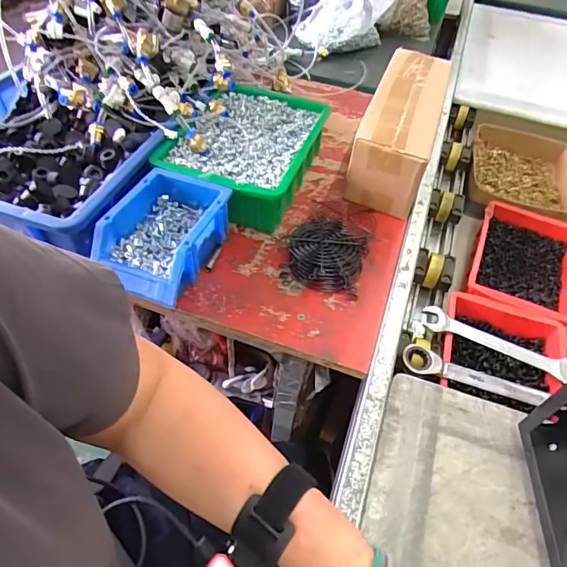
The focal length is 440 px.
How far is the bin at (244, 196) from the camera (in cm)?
63.6
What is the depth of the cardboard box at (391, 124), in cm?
68.9
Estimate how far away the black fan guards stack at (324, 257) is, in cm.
54.7
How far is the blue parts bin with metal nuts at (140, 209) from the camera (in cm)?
51.5
